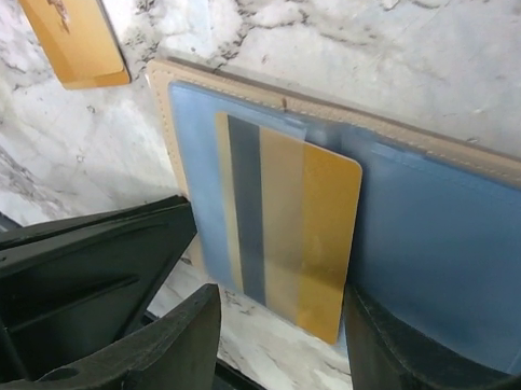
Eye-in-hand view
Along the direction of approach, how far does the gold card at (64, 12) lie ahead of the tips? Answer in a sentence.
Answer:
The forward offset of the gold card at (64, 12) from the gripper's fingertips along the gripper's axis is 9.2 cm.
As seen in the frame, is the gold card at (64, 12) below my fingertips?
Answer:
No.
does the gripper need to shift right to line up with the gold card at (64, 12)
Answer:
No.
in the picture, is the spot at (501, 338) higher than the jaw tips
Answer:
No.
